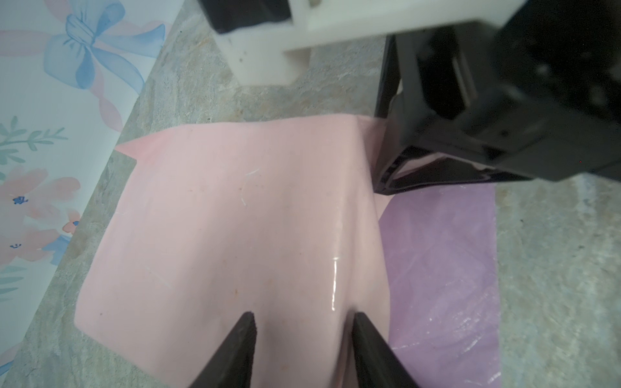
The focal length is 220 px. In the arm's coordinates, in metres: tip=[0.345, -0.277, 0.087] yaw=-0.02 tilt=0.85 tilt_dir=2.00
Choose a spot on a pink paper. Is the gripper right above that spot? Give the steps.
Pink paper: pixel (244, 227)
Where the gripper would land: (303, 324)
Gap right in the picture ≈ -0.037 m
Gap up in the picture ≈ 0.042 m
Picture right, in the arm's axes = (cos(yaw), sin(yaw)) = (cos(-0.02), sin(-0.02)) = (1.000, -0.020)
Picture up, in the arm's axes = (-sin(yaw), cos(yaw)) = (0.020, 1.000)
Move = gap right × picture right + gap up × picture up = -0.037 × (1.000, -0.020) + 0.042 × (0.020, 1.000) = (-0.036, 0.043) m
New position = tip + move = (0.345, -0.277) + (-0.036, 0.043) = (0.309, -0.234) m
Distance to move = √((-0.036)² + 0.043²) = 0.056 m
Lined up (within 0.02 m)? 0.056 ≥ 0.02, so no
